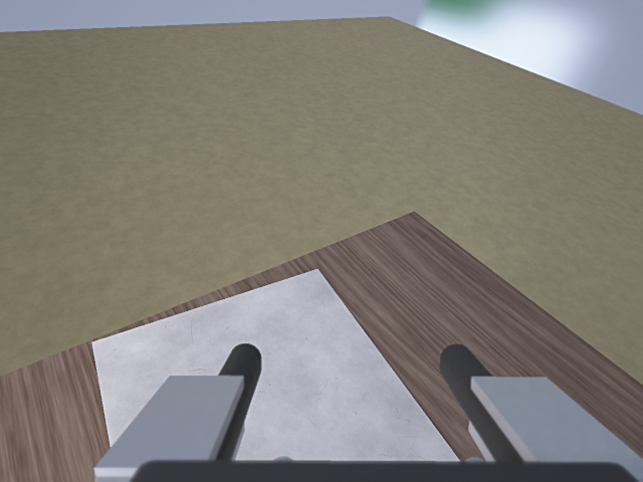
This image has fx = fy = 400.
Out of the point at (111, 206) and the point at (450, 250), which one is the farther away?
1. the point at (450, 250)
2. the point at (111, 206)
2. the point at (111, 206)
Estimate how far from the lens the point at (637, 220) is.
1. 344.8cm
2. 225.2cm
2. 225.2cm
Compared with the point at (308, 111), is the point at (139, 367) farther from the camera?
1. Yes
2. No
2. No
For my depth test, please say which of the point at (280, 357) and the point at (66, 473) is the farther object.
1. the point at (280, 357)
2. the point at (66, 473)
1. the point at (280, 357)
